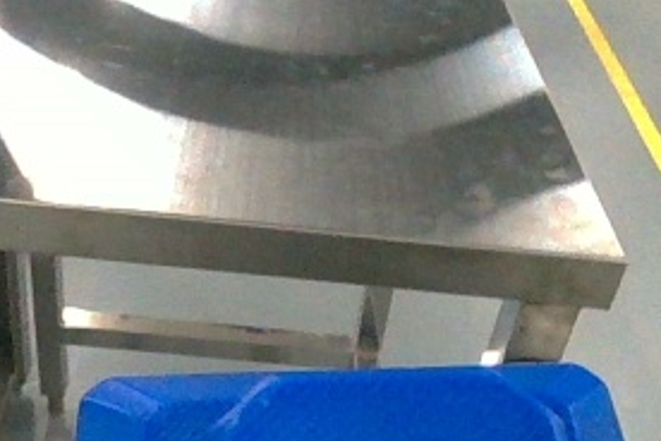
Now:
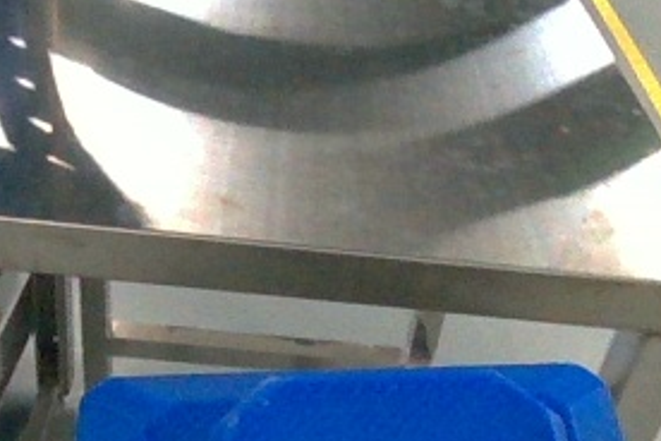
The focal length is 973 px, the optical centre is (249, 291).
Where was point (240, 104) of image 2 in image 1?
[149, 86]
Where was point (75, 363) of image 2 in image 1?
[30, 352]
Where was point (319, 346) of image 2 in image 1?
[270, 335]
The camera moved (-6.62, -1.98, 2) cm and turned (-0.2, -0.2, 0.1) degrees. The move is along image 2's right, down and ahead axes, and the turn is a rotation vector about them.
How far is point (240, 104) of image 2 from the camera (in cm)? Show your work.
In image 1: (149, 86)
Lens distortion: small
Corrected for the turn = (149, 86) rotated by (0.2, 0.2, -0.1) degrees = (152, 83)
Shift in x = 152 - 240 = -88 px
Pixels from centre = 152 - 249 = -97 px
Depth = (focal length * move right - pixels from centre * move ahead) / shift = (973 * (-6.62) - (-97) * 2) / (-88) = (-6441.26 - (-194)) / (-88) = -6247.26 / (-88) = 71.0 cm
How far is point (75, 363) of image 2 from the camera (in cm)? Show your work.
In image 1: (30, 352)
Lens distortion: small
Corrected for the turn = (30, 352) rotated by (0.2, 0.2, -0.1) degrees = (34, 349)
Shift in x = 34 - 75 = -41 px
Pixels from centre = 34 - 249 = -215 px
Depth = (focal length * move right - pixels from centre * move ahead) / shift = (973 * (-6.62) - (-215) * 2) / (-41) = (-6441.26 - (-430)) / (-41) = -6011.26 / (-41) = 146.6 cm
